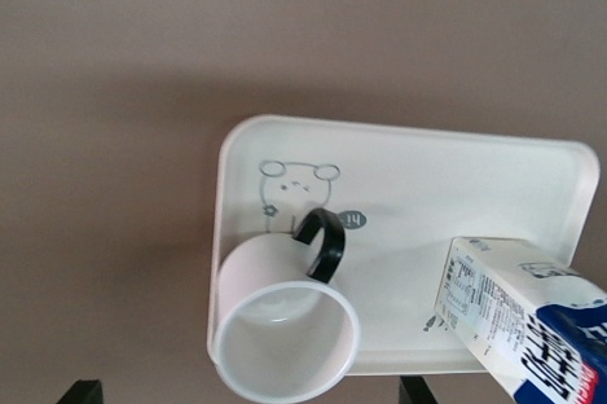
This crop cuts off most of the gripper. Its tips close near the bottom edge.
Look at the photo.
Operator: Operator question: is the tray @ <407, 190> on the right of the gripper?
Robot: Yes.
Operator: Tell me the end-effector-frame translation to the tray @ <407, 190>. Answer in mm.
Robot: right: 104, up: 49, forward: 232
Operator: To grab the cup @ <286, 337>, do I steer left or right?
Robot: right
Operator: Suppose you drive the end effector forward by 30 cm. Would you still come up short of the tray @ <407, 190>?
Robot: No.
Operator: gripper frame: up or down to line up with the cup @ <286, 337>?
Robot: down
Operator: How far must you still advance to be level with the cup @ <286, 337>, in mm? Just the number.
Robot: 240
